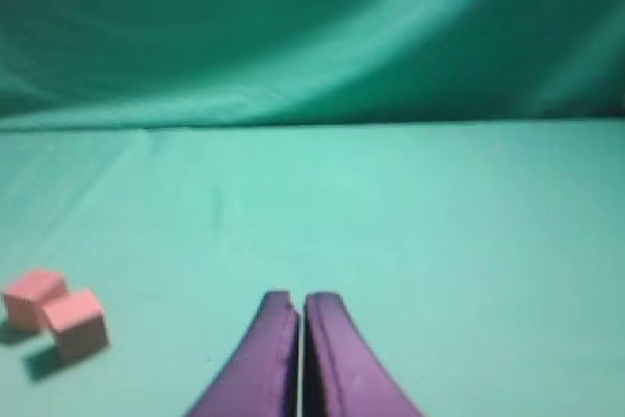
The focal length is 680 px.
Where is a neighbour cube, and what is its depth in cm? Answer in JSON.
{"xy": [74, 317], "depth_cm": 40.6}
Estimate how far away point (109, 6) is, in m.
0.783
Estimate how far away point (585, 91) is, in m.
0.765
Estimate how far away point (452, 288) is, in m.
0.447
